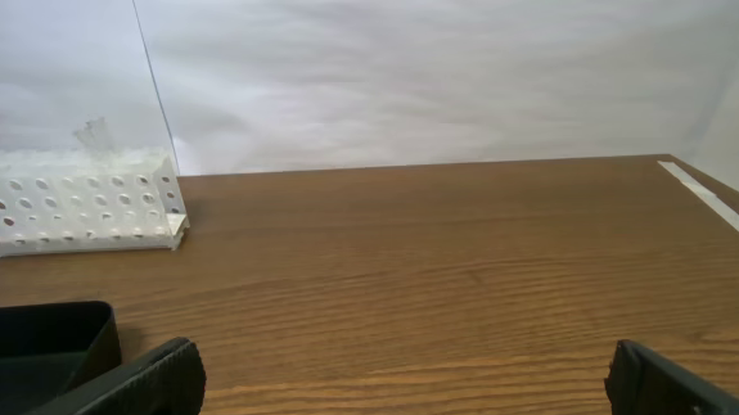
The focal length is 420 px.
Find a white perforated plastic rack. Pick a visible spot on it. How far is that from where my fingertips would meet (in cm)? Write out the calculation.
Where the fingertips would meet: pixel (405, 364), depth ≈ 9.9 cm
White perforated plastic rack: pixel (85, 199), depth ≈ 40.7 cm
Ahead = object depth - fingertip depth = 40.7 - 9.9 = 30.8 cm
Right of the fingertips ≈ -31.1 cm
Down from the fingertips ≈ -6.5 cm
Total distance = √(ahead² + right² + down²) = √(30.8² + (-31.1)² + (-6.5)²) = 44.3 cm
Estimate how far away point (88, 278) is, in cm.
40.2
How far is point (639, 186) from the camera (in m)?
0.600
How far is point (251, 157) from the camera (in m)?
0.598
